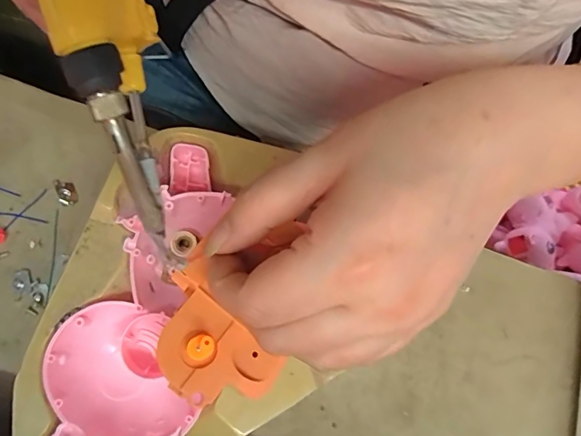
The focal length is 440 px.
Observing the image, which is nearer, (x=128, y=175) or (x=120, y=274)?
(x=128, y=175)

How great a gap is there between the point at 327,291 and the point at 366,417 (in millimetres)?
151

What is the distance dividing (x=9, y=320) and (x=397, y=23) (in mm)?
271

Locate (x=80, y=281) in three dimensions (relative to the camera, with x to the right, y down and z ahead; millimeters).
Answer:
(-97, 29, 190)

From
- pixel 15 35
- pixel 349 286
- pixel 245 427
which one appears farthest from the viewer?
pixel 15 35

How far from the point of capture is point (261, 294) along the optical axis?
0.139 m

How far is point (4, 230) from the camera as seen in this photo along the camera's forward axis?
9.11 inches

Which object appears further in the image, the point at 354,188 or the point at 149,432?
the point at 149,432

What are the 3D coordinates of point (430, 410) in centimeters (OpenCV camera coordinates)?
(7.8, 11.0, 26.2)

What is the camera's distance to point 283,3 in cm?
25.8

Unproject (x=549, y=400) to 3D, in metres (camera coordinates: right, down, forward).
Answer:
(0.149, 0.107, 0.279)

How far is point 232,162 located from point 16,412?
0.157 meters

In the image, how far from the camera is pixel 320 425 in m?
0.248

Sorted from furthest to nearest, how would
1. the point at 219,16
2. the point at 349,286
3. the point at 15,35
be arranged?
the point at 15,35, the point at 219,16, the point at 349,286

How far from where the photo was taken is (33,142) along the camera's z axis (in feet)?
0.815

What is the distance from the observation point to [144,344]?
213mm

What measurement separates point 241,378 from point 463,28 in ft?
0.655

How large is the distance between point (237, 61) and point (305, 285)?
0.215m

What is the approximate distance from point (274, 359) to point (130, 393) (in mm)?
83

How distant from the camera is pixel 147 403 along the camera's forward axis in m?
0.207

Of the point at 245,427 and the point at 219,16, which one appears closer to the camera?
the point at 245,427

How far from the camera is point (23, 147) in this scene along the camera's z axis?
247mm

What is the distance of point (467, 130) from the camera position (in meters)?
0.147
